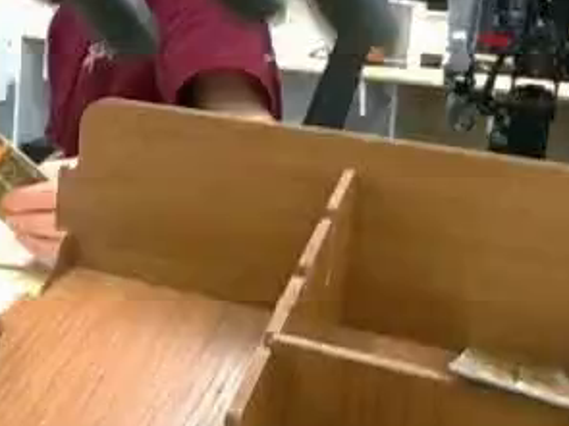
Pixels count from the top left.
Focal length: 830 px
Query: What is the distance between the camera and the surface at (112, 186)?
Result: 29 centimetres
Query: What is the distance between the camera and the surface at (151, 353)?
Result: 26 centimetres
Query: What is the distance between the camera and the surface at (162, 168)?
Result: 28 centimetres
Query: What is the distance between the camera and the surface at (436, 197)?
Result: 25 centimetres
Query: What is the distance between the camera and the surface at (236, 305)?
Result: 29 centimetres
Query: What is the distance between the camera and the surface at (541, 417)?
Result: 18 centimetres
